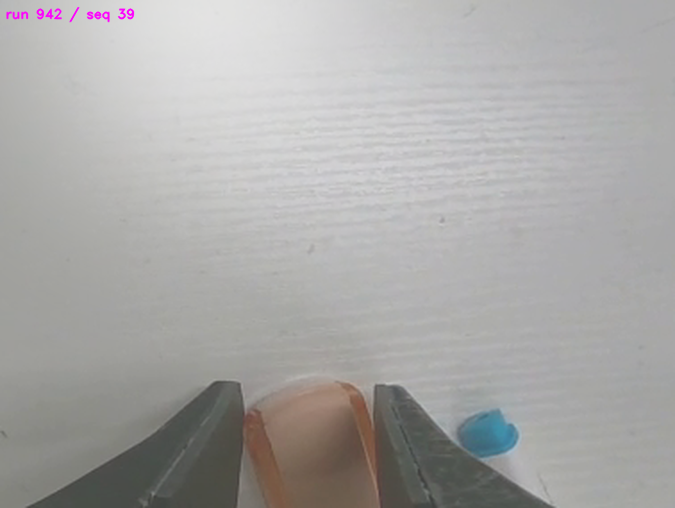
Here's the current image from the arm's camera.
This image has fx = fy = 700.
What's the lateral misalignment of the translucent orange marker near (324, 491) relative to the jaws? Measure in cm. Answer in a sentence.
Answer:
The arm's lateral step to align the jaws with the translucent orange marker near (324, 491) is 0.4 cm to the right.
